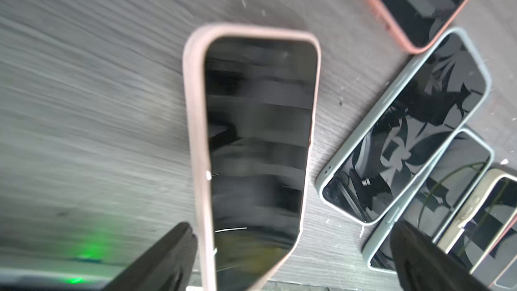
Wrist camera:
- Determine if the end effector, advanced 4 centimetres along its pointing direction, would still be short of the pink-cased phone near (201,166). Return a boolean.
- false
- I'm the arm. In my wrist camera, how far is the pink-cased phone near (201,166) above or below where I'm pointing? A rough figure will do. Spell it out.
- up two centimetres
- Where does the pink-cased phone near (201,166) sit laterally compared with the fingertips? A rough figure will do. Spell it out.
- left four centimetres
